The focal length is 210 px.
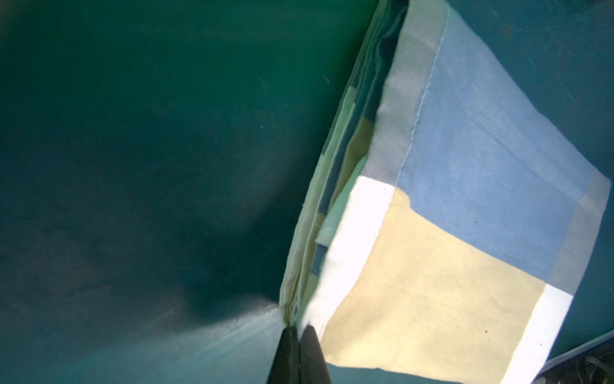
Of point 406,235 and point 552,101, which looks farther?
point 552,101

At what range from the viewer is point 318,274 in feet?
0.328

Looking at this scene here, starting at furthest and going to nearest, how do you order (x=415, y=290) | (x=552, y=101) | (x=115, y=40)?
(x=552, y=101)
(x=415, y=290)
(x=115, y=40)

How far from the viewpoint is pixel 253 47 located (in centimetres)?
10.2

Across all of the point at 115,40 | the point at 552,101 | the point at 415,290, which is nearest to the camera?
the point at 115,40

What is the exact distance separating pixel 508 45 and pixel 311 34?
0.449 ft

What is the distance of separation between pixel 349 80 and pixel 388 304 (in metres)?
0.116

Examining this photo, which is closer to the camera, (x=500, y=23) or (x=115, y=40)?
(x=115, y=40)

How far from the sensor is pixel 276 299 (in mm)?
125

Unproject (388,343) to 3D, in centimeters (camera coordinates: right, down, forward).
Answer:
(5.0, 8.2, 12.8)

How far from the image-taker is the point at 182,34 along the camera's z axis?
0.093 metres

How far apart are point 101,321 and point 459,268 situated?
19.8cm

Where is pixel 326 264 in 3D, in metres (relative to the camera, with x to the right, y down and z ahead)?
(0.011, 0.030, 0.101)

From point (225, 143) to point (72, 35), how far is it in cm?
6.6

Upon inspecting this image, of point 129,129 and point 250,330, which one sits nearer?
point 129,129

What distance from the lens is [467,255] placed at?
135 mm

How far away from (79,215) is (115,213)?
1.4cm

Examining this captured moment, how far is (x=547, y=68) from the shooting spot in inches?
6.11

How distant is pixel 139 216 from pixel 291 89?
9.2 cm

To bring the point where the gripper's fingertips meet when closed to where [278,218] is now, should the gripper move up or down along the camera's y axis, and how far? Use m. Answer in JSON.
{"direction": "up", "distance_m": 0.039}

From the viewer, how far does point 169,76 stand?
0.094m

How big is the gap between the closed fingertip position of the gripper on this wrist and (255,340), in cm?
5.2

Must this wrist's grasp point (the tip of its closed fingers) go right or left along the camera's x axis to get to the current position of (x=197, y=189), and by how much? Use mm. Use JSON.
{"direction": "left", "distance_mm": 52}

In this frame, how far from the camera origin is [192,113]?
0.099m

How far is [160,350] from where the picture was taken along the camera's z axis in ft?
0.368

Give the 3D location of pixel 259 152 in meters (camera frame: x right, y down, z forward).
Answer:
(-0.023, -0.021, 0.111)

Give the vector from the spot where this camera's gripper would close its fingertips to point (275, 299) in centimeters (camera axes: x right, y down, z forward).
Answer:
(-1.7, 0.6, 3.0)
